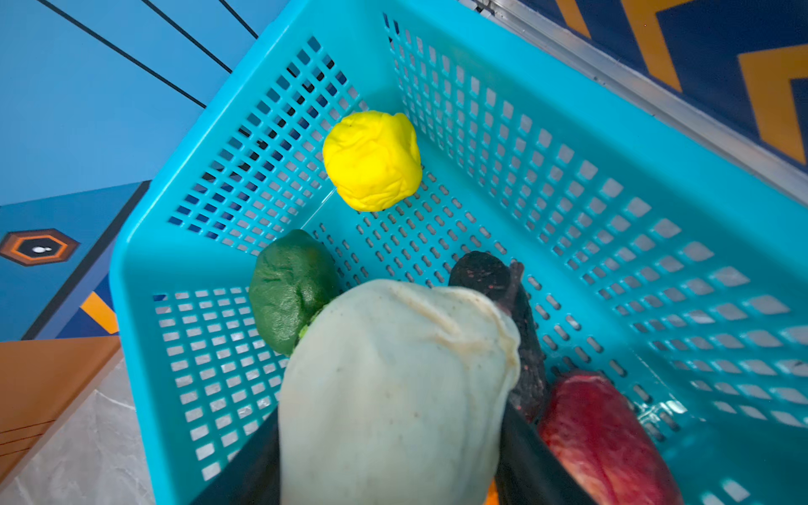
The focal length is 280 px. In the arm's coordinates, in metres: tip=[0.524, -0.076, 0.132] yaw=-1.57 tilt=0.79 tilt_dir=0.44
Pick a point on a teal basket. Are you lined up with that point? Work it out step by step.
Teal basket: at (660, 248)
Spot straight below the gripper: (397, 409)
Error right in the picture ≈ 0.091 m
Error up in the picture ≈ 0.053 m
Picture right, in the arm's axes = (cos(yaw), sin(yaw)) = (cos(-1.57), sin(-1.57)) = (0.001, -1.000)
Picture up, in the arm's axes = (-sin(yaw), cos(yaw)) = (1.000, 0.001)
Move = error right * picture right + error up * picture up = 0.091 * (0.001, -1.000) + 0.053 * (1.000, 0.001) = (0.053, -0.091) m
Target = tip + move = (0.524, -0.076) + (0.053, -0.091) = (0.577, -0.167) m
Distance to move = sqrt(0.053^2 + (-0.091)^2) = 0.105 m
Lined up (within 0.02 m)? 0.105 >= 0.02, so no
